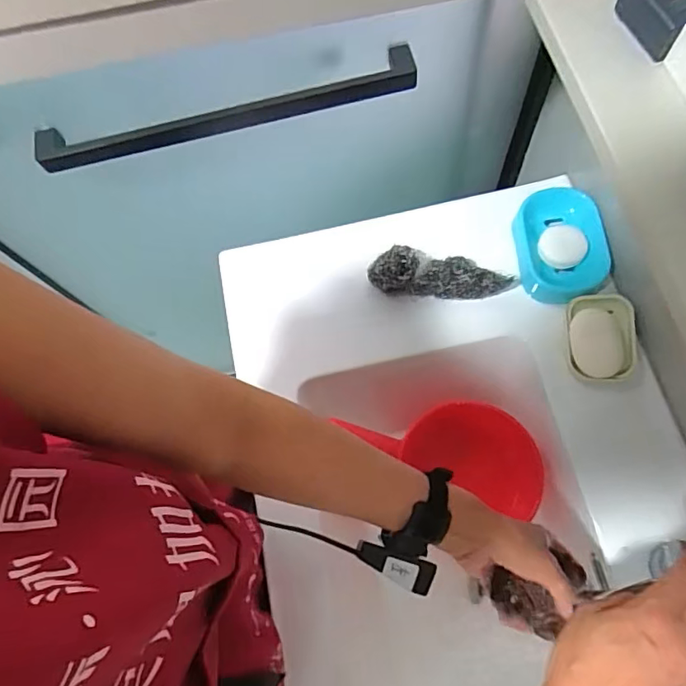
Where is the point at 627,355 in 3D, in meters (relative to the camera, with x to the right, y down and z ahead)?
(0.339, 0.015, 0.622)

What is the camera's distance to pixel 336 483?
41.4cm

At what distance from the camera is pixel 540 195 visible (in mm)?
684

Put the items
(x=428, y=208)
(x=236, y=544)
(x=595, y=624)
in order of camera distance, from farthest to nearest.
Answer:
(x=428, y=208) → (x=595, y=624) → (x=236, y=544)

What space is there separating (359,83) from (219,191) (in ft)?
0.74

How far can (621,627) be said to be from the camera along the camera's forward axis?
0.35 meters

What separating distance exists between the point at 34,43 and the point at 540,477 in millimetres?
654

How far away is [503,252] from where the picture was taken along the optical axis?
722mm

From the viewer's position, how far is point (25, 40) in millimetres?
399

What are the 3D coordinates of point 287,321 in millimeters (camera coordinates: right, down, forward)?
(-79, -31, 741)

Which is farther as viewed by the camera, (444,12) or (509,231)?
(509,231)

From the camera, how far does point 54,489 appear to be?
20.5 centimetres

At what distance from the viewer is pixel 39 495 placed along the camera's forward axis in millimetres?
199

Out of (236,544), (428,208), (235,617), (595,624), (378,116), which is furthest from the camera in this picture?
(428,208)

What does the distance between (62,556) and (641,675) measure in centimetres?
35.4

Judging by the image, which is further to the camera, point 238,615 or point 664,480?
point 664,480

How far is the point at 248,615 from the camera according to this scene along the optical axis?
447mm

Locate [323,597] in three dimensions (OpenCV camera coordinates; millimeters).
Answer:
(-24, 316, 648)

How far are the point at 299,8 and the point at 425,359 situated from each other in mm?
403

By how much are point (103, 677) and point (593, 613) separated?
321 mm

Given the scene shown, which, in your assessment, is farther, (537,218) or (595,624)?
(537,218)

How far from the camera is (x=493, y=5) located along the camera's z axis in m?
0.61

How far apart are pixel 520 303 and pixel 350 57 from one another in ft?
1.22
